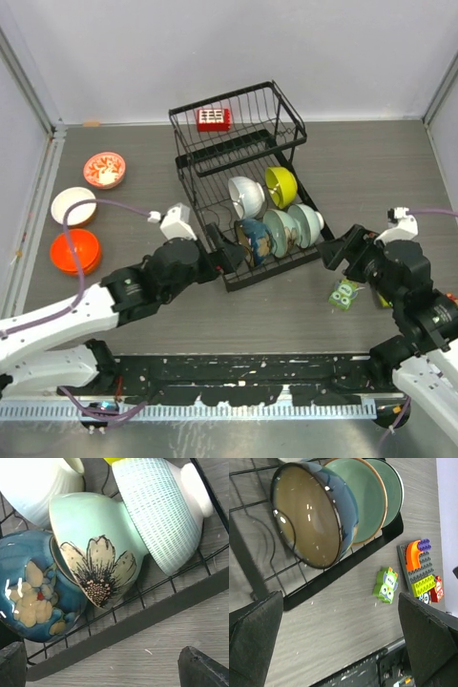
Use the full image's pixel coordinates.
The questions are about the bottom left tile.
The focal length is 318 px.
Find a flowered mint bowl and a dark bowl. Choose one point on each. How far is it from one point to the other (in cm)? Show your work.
Flowered mint bowl: at (94, 551), depth ≈ 25.7 cm
Dark bowl: at (28, 590), depth ≈ 28.4 cm
Gap across the image ≈ 6.7 cm
Depth gap = 28.4 − 25.7 = 2.7 cm
Distance = √(gap across the image² + depth gap²) = √(6.7² + 2.7²) = 7.2 cm
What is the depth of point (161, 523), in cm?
23.9
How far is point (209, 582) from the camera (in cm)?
24.9
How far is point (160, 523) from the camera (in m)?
0.24
